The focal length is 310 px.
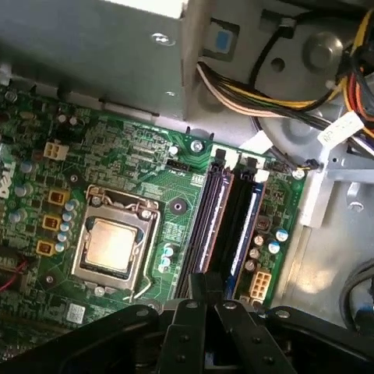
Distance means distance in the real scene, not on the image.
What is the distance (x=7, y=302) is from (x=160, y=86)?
193 millimetres

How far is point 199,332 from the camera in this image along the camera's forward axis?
92 millimetres

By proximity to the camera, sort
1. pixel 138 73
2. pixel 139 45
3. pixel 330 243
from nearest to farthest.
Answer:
pixel 139 45
pixel 138 73
pixel 330 243

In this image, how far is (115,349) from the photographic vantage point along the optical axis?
9.2 cm

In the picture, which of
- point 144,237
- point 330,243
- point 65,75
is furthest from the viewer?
point 330,243

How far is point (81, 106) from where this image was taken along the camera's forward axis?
20.8cm

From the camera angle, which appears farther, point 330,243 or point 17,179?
point 330,243

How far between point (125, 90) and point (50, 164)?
0.282ft

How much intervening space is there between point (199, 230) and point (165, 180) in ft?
0.14

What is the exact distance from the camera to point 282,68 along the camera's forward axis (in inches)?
8.59

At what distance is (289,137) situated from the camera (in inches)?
8.73

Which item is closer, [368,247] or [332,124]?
[332,124]

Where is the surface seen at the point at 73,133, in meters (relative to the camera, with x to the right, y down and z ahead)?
(-0.078, -0.037, 0.209)

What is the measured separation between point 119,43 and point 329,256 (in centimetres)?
21.4

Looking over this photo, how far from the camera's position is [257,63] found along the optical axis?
216 mm

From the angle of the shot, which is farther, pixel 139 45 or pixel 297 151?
pixel 297 151

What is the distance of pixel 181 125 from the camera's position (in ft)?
0.72

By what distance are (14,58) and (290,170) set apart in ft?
0.59

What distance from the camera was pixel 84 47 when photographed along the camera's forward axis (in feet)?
0.35

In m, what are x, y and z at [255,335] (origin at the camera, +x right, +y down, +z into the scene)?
(0.021, 0.045, 0.093)

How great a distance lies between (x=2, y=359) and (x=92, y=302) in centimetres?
6.2

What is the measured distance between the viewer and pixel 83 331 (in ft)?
0.30

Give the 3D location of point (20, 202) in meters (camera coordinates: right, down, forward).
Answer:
(-0.117, 0.011, 0.213)
